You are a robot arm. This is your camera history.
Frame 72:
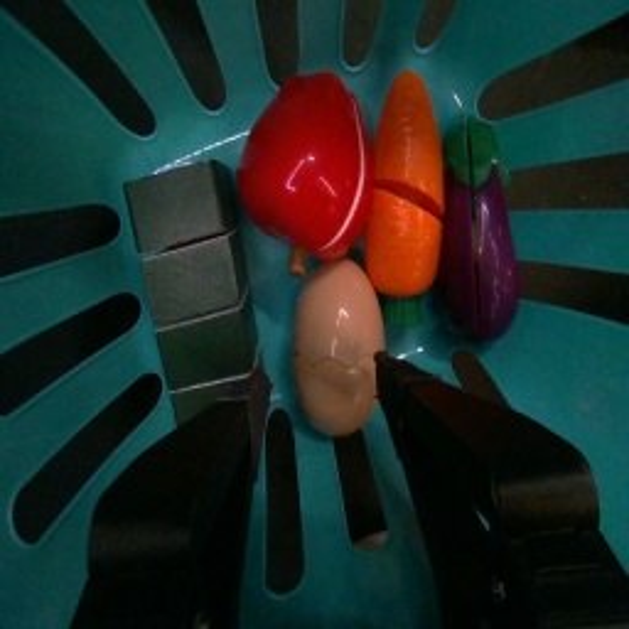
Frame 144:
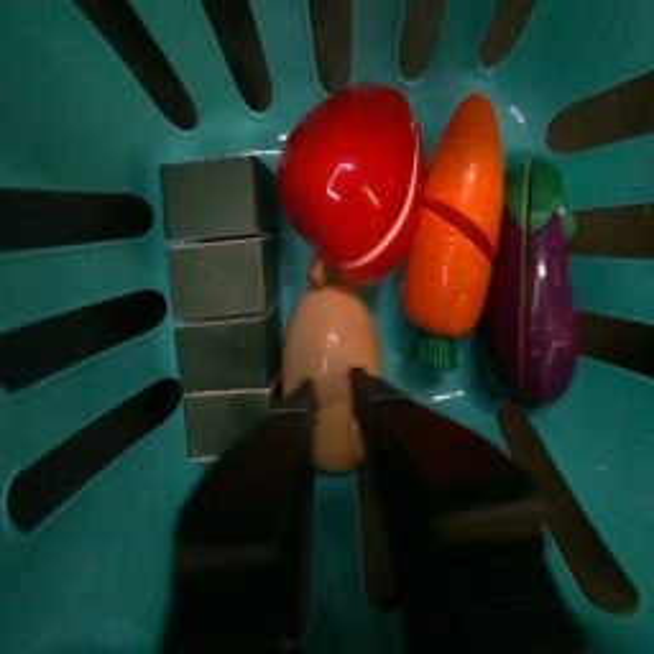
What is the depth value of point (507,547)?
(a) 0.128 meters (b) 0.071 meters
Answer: b
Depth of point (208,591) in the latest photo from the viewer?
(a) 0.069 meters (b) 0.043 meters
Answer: a
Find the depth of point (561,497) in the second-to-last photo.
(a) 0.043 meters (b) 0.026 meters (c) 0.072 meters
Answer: c
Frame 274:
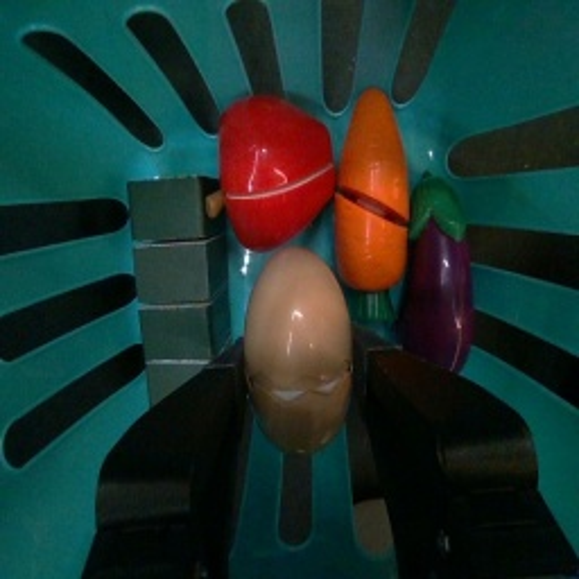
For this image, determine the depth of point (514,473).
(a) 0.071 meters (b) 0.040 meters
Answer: a
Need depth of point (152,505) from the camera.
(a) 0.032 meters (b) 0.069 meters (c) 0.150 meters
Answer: b
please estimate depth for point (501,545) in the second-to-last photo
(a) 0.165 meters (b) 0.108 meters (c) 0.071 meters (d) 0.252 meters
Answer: c
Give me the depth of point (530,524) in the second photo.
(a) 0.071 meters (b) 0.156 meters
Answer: a
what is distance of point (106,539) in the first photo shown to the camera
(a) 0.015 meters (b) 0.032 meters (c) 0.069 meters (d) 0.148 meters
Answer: c
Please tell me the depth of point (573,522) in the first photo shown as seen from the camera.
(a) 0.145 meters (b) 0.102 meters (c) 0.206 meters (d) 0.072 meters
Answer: d
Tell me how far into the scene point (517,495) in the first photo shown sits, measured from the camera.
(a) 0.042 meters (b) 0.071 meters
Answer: b
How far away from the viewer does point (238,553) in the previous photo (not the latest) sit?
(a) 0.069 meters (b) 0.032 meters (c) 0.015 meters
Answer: a
